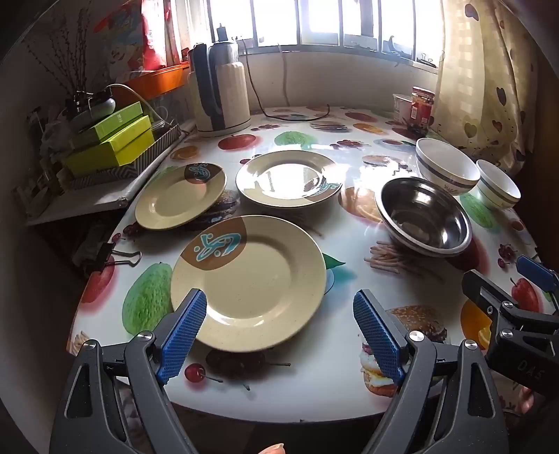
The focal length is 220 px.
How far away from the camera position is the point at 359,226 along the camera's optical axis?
0.776ft

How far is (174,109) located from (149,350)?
2.398 ft

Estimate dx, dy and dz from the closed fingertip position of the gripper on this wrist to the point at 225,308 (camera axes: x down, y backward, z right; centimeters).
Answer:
(3.1, -4.9, -4.7)

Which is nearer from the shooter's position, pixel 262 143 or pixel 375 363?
pixel 375 363

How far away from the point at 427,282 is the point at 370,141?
340 mm

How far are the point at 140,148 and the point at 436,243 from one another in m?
0.608

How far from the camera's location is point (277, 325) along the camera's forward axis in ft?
0.525

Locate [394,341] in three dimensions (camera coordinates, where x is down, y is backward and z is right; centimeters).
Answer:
(4.1, -6.7, 4.5)

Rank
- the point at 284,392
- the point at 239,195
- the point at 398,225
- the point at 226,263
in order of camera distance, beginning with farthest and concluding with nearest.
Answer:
the point at 239,195, the point at 398,225, the point at 226,263, the point at 284,392

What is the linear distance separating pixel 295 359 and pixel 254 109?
0.707m

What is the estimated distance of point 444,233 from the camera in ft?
0.682

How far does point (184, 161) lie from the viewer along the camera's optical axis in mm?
385

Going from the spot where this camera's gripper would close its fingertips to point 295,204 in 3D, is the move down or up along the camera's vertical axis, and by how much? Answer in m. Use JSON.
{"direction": "up", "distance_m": 0.070}

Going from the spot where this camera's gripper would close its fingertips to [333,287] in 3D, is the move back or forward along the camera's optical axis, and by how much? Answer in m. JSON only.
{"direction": "forward", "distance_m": 0.059}

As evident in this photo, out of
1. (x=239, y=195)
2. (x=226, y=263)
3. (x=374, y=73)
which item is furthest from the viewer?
(x=374, y=73)

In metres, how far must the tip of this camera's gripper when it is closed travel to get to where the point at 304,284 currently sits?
0.059

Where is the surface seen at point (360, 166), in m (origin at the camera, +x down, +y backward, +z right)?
(-0.113, -0.326, 0.137)

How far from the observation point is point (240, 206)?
0.274m

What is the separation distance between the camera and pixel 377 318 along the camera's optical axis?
8.2cm

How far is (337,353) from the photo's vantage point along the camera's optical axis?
14.7cm

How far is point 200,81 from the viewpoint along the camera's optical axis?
31.7 centimetres

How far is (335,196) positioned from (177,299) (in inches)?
8.89

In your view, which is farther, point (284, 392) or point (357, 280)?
point (357, 280)

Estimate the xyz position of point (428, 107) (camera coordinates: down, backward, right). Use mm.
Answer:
(-329, -377, 389)

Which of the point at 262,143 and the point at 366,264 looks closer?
the point at 366,264

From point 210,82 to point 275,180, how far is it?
25.1 centimetres

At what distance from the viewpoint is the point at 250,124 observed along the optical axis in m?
0.501
